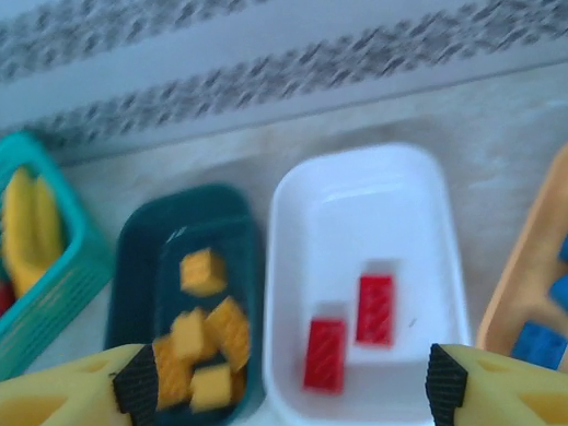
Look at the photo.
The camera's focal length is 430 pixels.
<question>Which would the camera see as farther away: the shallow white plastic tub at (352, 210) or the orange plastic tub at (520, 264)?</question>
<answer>The shallow white plastic tub.</answer>
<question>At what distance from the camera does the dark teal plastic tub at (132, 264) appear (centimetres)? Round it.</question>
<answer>It's 49 centimeters away.</answer>
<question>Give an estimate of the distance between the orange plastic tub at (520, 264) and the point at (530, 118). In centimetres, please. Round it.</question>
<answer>I get 18 centimeters.</answer>
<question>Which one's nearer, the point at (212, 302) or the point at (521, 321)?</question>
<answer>The point at (521, 321).</answer>
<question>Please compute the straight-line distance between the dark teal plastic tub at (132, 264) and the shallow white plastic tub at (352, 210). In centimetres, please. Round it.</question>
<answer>Estimated: 25 centimeters.</answer>
